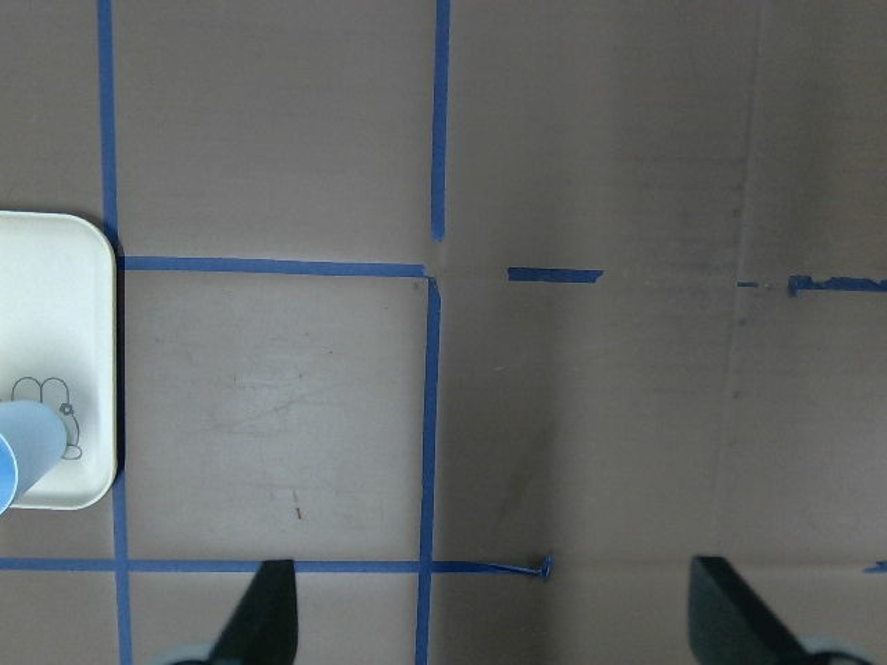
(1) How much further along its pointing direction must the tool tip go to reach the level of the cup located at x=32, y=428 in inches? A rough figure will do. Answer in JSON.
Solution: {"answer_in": 11}
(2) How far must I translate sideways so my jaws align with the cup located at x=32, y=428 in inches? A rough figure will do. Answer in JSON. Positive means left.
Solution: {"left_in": 12}
